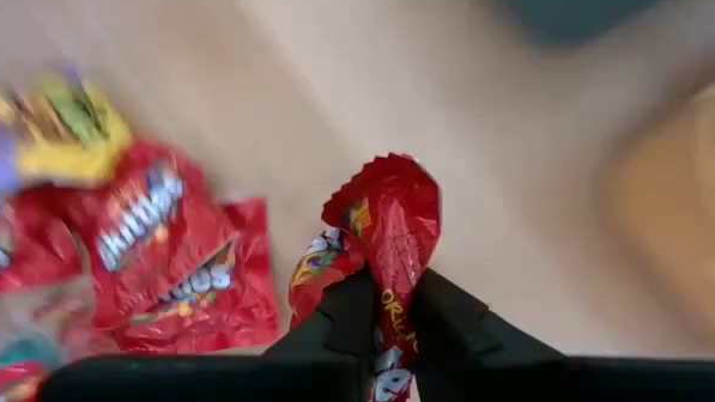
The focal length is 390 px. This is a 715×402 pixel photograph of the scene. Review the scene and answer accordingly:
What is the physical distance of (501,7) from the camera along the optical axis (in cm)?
19.2

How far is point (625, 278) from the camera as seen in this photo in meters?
0.182

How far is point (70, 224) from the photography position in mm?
170

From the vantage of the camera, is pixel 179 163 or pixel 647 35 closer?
pixel 179 163

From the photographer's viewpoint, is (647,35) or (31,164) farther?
(647,35)

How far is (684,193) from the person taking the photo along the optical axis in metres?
0.152

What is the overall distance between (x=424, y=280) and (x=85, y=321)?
0.158m

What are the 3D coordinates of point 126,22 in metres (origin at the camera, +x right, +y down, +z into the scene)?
(-0.116, -0.090, 0.191)

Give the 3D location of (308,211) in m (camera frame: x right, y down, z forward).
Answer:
(-0.023, 0.005, 0.184)

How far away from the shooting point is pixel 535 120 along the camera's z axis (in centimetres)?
18.8

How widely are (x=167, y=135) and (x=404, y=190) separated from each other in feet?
0.473

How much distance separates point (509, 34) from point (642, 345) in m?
0.160

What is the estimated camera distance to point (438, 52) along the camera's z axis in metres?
0.190

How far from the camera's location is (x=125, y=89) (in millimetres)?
188

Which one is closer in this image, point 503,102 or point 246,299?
point 246,299

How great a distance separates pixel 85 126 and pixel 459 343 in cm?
18.3

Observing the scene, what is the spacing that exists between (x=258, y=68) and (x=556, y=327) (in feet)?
0.618

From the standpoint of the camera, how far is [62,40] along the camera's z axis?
0.624 feet

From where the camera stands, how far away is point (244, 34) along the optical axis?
19.0 cm

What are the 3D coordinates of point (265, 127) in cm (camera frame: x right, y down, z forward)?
(-4.5, -3.6, 18.7)

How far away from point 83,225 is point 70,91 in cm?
6.2
